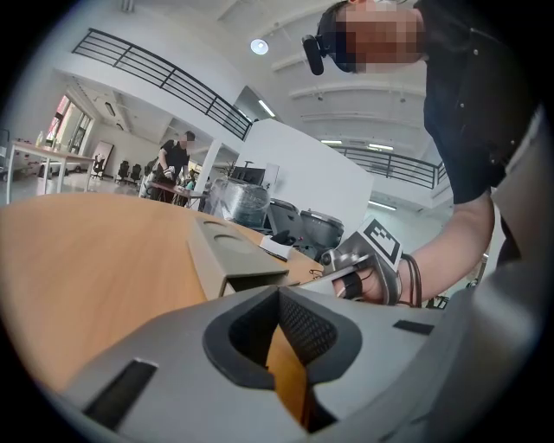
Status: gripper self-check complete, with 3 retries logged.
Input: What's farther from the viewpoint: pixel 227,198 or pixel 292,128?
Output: pixel 292,128
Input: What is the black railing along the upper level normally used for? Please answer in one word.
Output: Safety
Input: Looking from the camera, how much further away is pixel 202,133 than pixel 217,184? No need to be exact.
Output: 225 centimeters
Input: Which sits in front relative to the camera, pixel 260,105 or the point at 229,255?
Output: the point at 229,255
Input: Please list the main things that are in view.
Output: Two people, tables, railings, ceiling lights, a gripper
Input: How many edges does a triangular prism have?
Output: Nine edges
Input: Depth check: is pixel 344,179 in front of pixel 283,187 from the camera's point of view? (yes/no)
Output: yes
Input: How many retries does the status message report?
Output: 3 retries
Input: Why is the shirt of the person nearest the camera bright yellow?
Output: The shirt of the person nearest the camera is black, not bright yellow.
